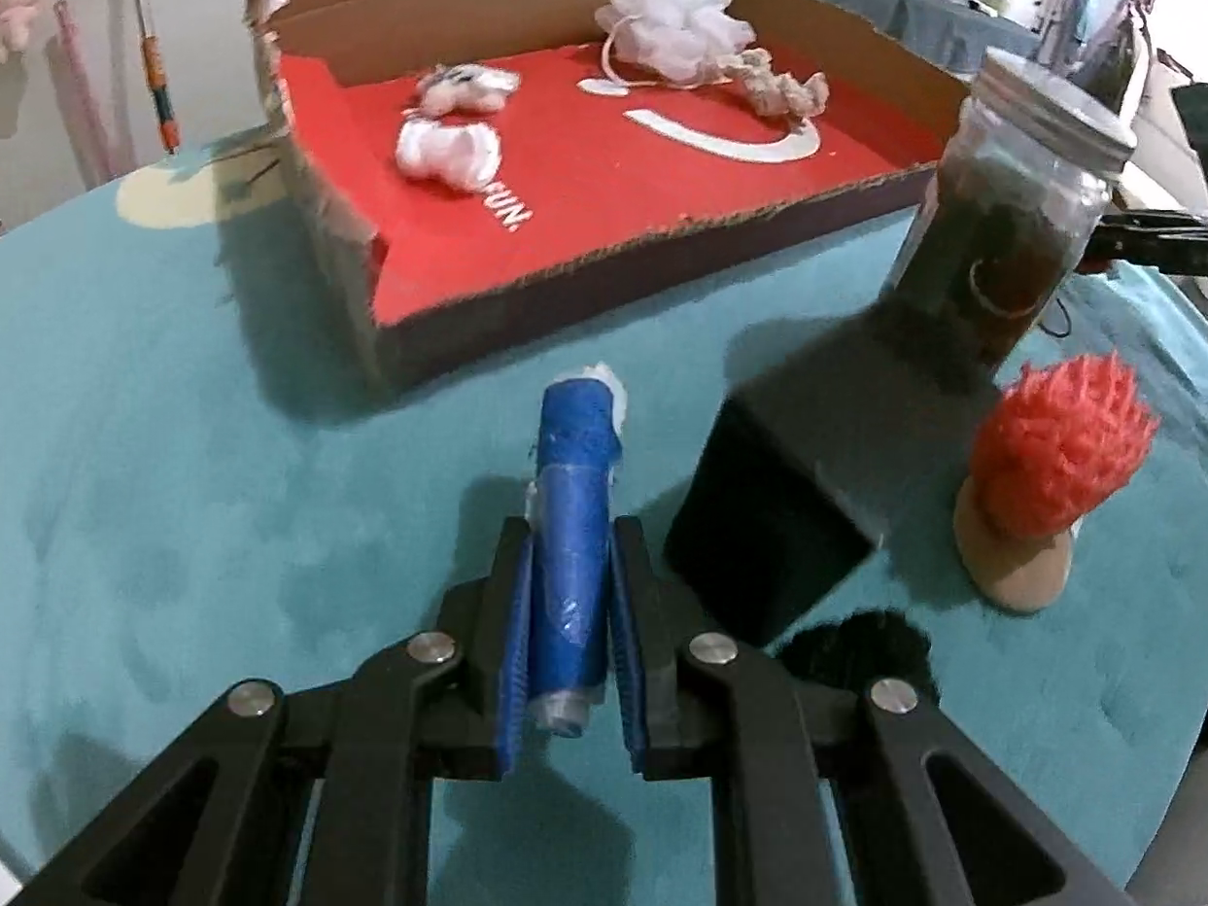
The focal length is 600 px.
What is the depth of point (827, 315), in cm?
22.6
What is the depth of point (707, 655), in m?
0.08
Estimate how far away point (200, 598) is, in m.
0.14
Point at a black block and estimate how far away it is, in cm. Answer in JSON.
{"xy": [792, 488], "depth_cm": 10.1}
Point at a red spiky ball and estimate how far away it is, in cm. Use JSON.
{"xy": [1064, 444], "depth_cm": 12.0}
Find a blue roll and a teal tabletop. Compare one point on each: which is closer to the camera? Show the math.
Blue roll: pixel (573, 537), depth ≈ 10.7 cm
Teal tabletop: pixel (83, 488), depth ≈ 14.9 cm
Compare the depths: 10.7 < 14.9
Closer to the camera: blue roll
